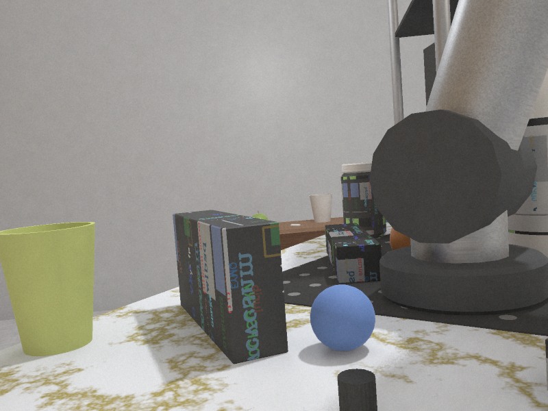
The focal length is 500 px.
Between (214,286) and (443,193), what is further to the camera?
(443,193)

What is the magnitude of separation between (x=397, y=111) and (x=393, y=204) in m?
0.553

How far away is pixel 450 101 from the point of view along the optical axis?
39.4cm

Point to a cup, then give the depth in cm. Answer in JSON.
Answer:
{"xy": [51, 285], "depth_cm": 35.8}

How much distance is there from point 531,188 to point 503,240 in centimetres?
7.0

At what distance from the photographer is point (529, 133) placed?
0.474 meters

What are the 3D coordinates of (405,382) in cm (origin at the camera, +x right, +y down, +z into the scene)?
(7.3, 9.8, 27.8)

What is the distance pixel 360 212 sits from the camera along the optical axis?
80.0cm

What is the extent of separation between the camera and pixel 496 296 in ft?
1.226

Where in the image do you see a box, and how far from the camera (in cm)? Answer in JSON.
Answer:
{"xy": [233, 281], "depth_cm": 32.0}

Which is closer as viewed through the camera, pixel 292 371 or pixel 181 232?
pixel 292 371

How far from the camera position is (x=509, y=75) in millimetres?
373

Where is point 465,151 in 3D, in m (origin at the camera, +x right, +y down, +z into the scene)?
(0.142, -0.040, 0.373)

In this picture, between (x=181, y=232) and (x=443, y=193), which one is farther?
(x=181, y=232)

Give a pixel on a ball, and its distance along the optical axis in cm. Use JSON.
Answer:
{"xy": [342, 318], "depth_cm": 31.3}

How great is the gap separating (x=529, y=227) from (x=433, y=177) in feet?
0.519

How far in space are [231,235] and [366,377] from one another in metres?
0.124

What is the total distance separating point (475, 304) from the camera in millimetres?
376

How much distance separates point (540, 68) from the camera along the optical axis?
1.236 feet

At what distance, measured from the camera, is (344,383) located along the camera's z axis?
0.763 feet
